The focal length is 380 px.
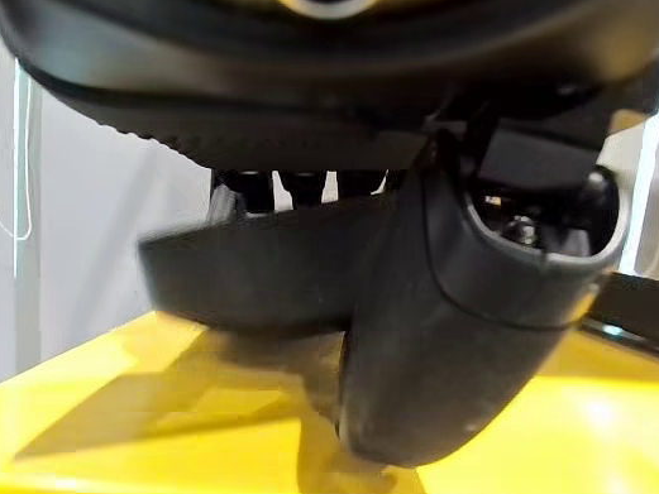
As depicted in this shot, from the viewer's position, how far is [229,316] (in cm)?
9.9

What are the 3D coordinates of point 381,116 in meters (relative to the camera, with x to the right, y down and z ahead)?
(0.008, -0.021, 0.062)

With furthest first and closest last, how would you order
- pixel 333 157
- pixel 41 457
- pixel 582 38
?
pixel 41 457, pixel 333 157, pixel 582 38

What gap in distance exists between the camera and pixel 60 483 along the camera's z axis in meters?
0.102

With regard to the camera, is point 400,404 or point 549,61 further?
point 400,404

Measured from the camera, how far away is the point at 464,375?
7.1 centimetres

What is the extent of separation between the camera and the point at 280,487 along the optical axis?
3.96 inches

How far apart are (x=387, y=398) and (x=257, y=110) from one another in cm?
6.3

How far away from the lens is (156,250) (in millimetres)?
98

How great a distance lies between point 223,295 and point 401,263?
47 millimetres

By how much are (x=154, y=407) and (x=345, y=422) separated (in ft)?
0.230

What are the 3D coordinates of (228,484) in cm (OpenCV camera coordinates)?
(-2.6, 6.2, 10.1)

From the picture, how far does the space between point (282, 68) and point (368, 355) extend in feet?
0.193

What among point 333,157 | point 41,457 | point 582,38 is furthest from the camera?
point 41,457

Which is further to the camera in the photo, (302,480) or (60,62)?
(302,480)

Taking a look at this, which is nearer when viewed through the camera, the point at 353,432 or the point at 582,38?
the point at 582,38

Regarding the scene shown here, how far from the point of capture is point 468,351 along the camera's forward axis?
0.068m

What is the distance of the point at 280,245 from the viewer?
0.302 ft

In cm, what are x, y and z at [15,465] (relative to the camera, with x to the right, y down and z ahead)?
(-8.6, 6.0, 10.6)

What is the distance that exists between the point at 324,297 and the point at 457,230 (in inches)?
1.56

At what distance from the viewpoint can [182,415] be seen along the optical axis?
126 mm

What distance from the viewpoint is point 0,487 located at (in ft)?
0.330
